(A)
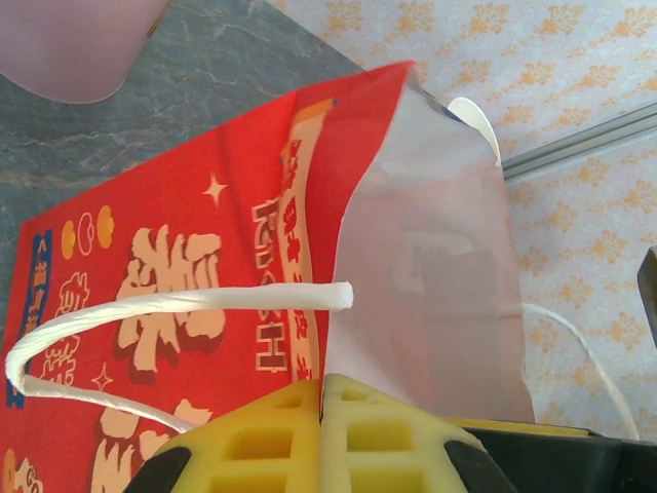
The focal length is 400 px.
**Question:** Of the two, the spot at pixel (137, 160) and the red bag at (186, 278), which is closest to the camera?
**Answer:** The red bag at (186, 278).

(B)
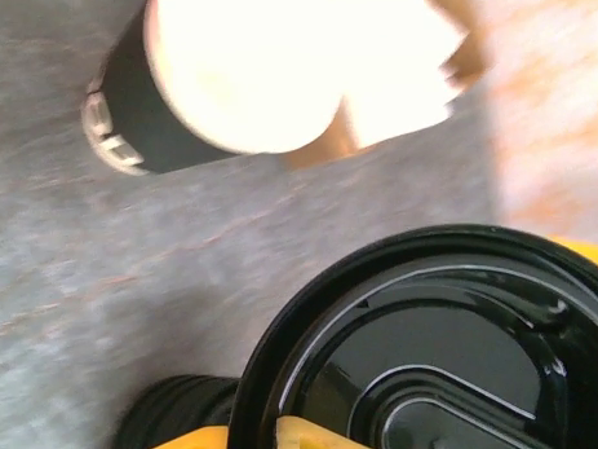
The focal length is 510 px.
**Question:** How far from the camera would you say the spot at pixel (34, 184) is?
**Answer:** It's about 23.7 cm away.

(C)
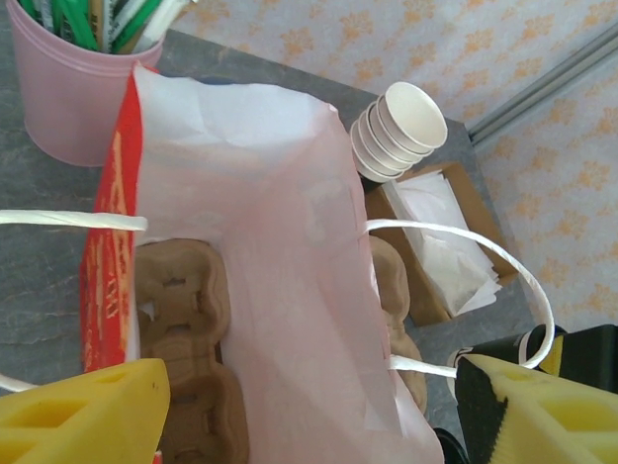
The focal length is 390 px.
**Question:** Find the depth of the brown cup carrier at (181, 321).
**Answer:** About 37.0 cm from the camera.

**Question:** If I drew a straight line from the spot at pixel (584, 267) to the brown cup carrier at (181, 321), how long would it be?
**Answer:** My estimate is 69.2 cm.

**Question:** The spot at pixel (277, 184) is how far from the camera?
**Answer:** The spot at pixel (277, 184) sits about 26.8 cm away.

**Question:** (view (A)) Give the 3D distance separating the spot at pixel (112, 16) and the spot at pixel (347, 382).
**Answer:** It comes to 26.8 cm.

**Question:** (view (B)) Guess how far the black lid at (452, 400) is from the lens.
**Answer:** The black lid at (452, 400) sits about 10.5 cm away.

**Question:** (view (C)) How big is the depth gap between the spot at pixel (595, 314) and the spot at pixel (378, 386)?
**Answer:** The spot at pixel (595, 314) sits 47.1 cm further back.

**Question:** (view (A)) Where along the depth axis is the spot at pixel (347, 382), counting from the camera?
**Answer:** That's 8.5 cm.

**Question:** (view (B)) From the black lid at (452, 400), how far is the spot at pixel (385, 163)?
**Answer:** Estimated: 34.2 cm.

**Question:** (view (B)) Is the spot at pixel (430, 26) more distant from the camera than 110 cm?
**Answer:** no

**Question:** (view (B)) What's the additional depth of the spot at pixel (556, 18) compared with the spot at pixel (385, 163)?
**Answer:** Approximately 13.1 cm.

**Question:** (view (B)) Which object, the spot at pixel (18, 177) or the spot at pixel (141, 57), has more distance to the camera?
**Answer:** I think the spot at pixel (18, 177).

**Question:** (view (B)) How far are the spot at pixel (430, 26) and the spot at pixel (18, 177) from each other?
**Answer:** About 37.1 cm, straight-line.

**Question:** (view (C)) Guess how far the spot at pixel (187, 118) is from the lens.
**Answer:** Approximately 19.6 cm.

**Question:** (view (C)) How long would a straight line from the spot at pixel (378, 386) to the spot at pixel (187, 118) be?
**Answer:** About 16.7 cm, straight-line.

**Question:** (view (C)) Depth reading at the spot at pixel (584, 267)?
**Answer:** 69.1 cm from the camera.

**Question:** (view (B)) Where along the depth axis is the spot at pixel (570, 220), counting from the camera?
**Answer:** The depth is 56.8 cm.

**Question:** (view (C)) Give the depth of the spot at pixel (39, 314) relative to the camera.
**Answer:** The camera is 33.0 cm from the spot at pixel (39, 314).

